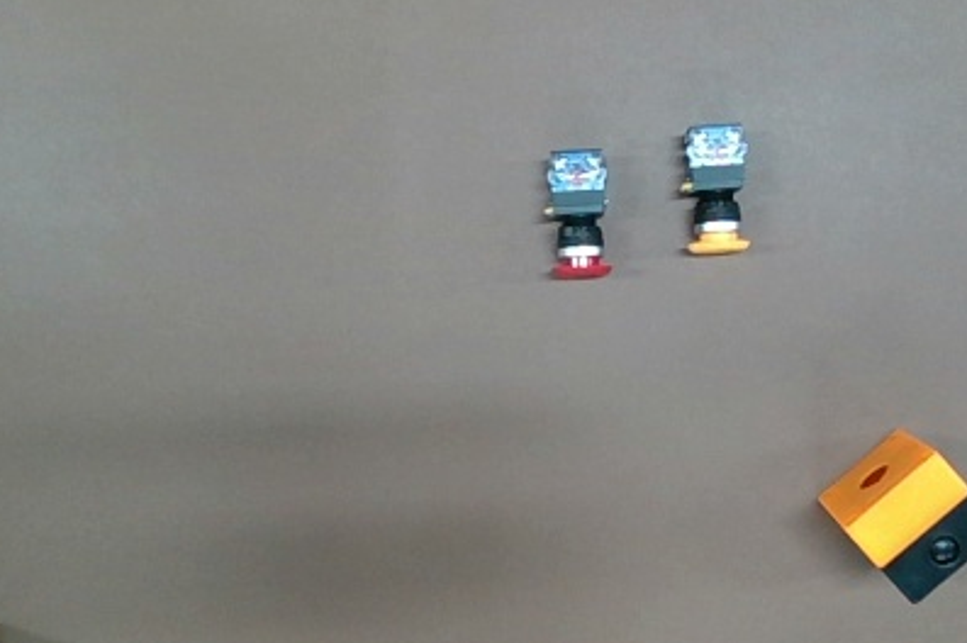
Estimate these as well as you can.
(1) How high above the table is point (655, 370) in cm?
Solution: Relative to the table, the height of point (655, 370) is 0.0 cm.
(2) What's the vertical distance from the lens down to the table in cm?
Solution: The lens's height over the table is 61.8 cm.
